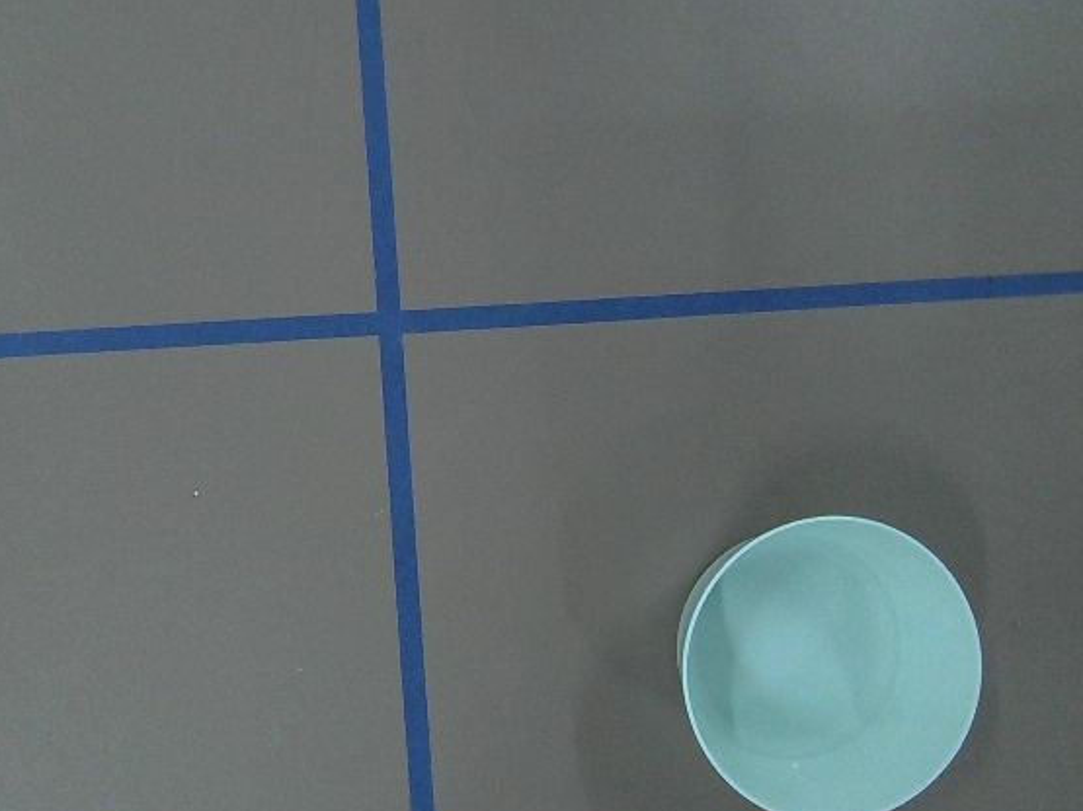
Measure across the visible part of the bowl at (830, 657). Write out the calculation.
Actual size: about 12.1 cm
Edge pixels: (689, 717), (974, 622)
Apparent size = sqrt((974 - 689)^2 + (717 - 622)^2) = 300 px
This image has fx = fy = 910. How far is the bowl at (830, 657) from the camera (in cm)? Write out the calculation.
Distance from the camera = focal length * actual size / apparent size = 910 * 12.1 / 300 = 36.7 cm
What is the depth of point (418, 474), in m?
0.389
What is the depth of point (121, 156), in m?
0.382
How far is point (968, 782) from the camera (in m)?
0.403
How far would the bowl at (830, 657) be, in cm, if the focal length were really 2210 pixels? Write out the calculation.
Distance from the camera = focal length * actual size / apparent size = 2210 * 12.1 / 300 = 89.1 cm
